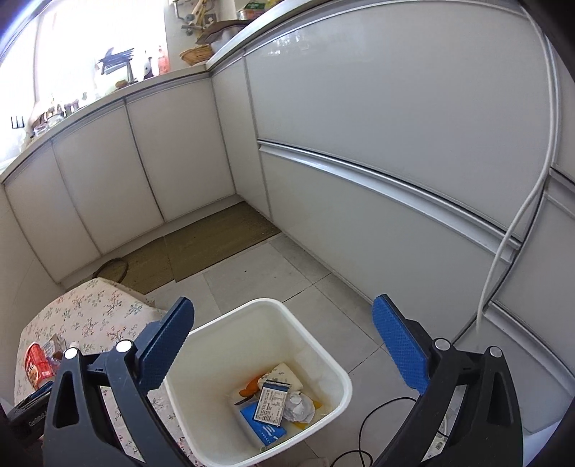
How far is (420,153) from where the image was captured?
26.0 cm

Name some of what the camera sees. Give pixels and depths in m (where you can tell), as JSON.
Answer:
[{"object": "woven mat", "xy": [216, 241], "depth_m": 0.961}, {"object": "bin", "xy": [323, 356], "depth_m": 0.261}, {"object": "blue-and-white carton", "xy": [273, 401], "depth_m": 0.362}, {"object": "white cable", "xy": [518, 216]}, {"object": "black cord", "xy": [372, 412]}]

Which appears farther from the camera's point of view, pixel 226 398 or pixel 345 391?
pixel 226 398

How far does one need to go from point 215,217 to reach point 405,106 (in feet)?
3.371

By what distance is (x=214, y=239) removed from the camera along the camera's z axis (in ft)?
3.194

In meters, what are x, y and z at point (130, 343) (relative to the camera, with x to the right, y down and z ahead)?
(-0.056, 0.039, 0.061)

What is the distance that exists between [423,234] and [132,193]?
1.079 meters

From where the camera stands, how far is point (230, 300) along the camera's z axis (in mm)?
692

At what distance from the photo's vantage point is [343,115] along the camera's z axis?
349 millimetres

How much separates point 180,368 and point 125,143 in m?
0.912

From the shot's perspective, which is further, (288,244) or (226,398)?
(288,244)

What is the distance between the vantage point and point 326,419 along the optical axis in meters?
0.189

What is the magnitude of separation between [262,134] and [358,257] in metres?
0.457

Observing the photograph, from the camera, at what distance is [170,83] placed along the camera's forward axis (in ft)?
2.285

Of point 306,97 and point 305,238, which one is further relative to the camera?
point 305,238

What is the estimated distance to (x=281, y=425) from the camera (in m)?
0.355

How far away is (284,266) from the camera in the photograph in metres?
0.788

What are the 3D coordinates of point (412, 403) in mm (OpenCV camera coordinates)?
(306, 392, 346)
